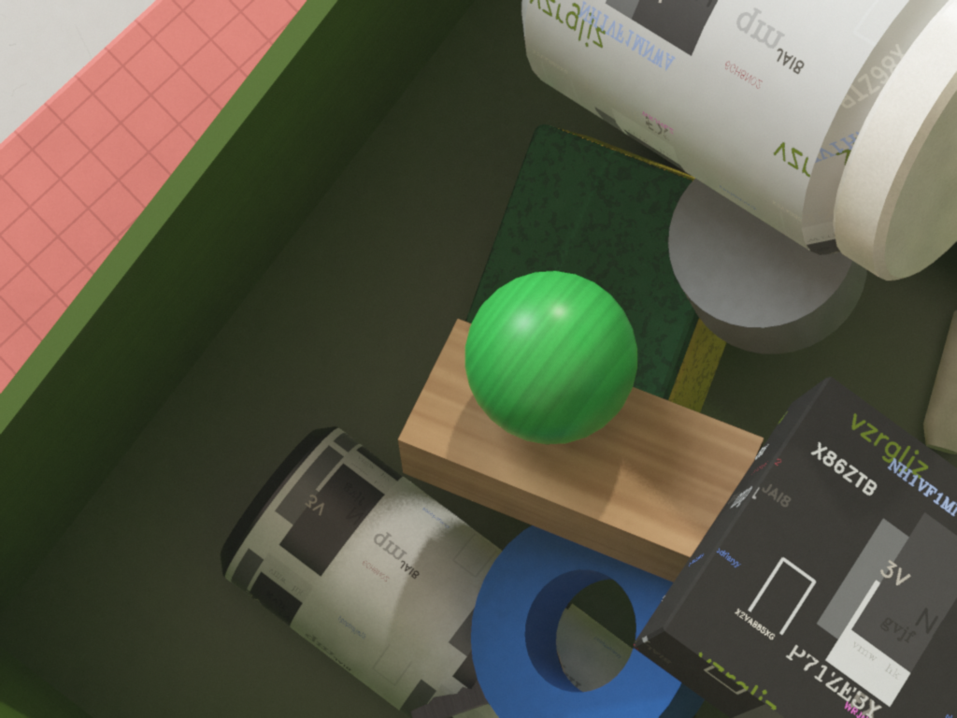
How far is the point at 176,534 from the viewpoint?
0.79 m

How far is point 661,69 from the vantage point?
0.64m

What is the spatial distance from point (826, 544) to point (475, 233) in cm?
19.6

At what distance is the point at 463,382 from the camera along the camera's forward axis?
0.69 meters

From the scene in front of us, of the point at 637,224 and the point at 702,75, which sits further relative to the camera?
the point at 637,224

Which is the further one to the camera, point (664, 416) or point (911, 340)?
point (911, 340)

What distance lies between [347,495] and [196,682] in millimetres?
85

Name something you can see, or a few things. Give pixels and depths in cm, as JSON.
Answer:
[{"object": "block", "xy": [590, 482], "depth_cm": 67.7}]

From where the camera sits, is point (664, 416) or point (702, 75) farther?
point (664, 416)

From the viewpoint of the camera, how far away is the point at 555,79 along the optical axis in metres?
0.67

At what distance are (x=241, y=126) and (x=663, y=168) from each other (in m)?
0.15

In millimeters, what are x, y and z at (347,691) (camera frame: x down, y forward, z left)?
(97, 785, 38)

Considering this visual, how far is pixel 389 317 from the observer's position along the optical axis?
2.620 ft

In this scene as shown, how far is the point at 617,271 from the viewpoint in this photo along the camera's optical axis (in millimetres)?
741

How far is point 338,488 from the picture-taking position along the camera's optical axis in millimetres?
742

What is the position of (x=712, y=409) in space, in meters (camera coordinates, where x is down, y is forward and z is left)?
(0.015, 0.795, -0.069)

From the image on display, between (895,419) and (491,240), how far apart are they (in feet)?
0.43

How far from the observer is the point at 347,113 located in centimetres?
74.7
